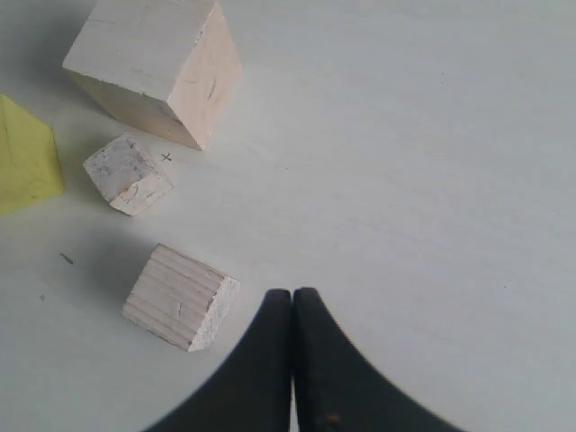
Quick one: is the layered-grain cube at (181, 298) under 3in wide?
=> yes
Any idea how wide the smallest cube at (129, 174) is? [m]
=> 0.042m
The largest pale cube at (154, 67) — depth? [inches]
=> 11.0in
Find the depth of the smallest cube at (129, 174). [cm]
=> 30.7cm
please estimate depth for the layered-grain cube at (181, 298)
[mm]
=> 272mm
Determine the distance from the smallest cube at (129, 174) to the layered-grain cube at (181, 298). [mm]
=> 96mm
